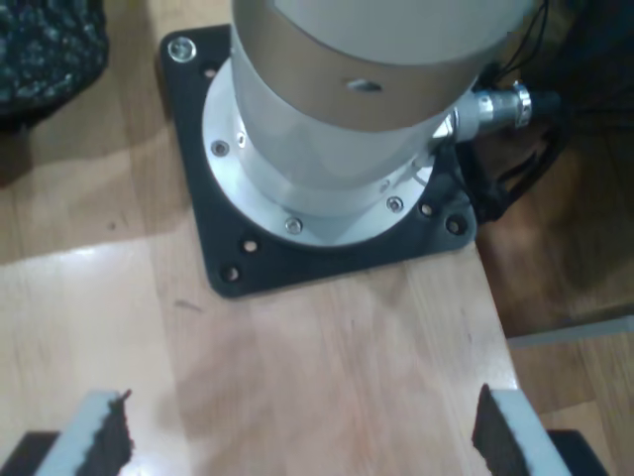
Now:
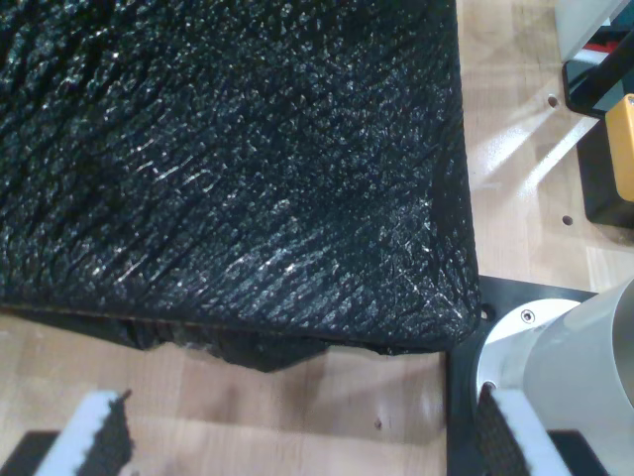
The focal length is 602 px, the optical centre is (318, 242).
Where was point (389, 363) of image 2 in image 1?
[110, 159]
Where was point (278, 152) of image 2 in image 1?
out of view
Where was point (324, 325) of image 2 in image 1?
out of view
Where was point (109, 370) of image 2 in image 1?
out of view
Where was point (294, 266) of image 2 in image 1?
out of view
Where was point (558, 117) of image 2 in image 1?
out of view
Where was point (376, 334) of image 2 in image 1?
out of view
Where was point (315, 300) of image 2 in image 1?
out of view
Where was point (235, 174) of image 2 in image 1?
out of view
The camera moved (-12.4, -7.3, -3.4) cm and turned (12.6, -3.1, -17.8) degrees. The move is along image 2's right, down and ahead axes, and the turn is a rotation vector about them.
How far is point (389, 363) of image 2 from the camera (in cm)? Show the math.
Match in image 1: (110, 159)
Lens distortion: small
Without the rotation = (110, 159) rotated by (-12.6, 3.1, 17.8) degrees = (162, 237)
Parallax in x = 162 − 389 = -227 px
Pixels from centre = 162 − 318 = -156 px
Depth = (focal length × move right − pixels from centre × move ahead) / parallax = (602 × (-12.4) − (-156) × (-3.4)) / (-227) = (-7464.8 − 530.4) / (-227) = -7995.2 / (-227) = 35.2 cm
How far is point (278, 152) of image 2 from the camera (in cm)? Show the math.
Match in image 1: out of view, so can't triangulate
Depth ≈ 28.6 cm
